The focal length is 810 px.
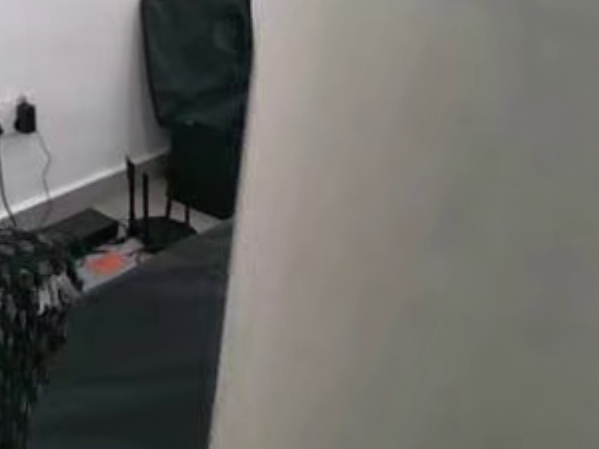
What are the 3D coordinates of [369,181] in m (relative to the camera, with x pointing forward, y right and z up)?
(0.064, 0.005, 0.003)

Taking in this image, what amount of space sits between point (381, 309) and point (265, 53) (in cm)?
2.4

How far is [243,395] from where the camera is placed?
0.07 meters

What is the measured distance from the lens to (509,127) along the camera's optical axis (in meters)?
0.06

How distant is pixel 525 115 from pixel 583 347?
18 millimetres

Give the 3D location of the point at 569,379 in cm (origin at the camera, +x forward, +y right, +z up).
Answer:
(6.3, 2.0, -1.2)

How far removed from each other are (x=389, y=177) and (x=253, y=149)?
1.3cm

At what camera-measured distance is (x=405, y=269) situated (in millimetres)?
62

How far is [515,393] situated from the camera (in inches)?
2.48

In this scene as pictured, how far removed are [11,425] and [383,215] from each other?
4.0 cm

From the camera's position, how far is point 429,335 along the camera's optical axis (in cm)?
6.2

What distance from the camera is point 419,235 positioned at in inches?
2.47

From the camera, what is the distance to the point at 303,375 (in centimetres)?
6.3

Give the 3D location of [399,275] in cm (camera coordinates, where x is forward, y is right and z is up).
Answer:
(6.2, 0.7, -0.4)

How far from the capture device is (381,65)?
0.06 meters

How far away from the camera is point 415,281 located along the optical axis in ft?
0.20
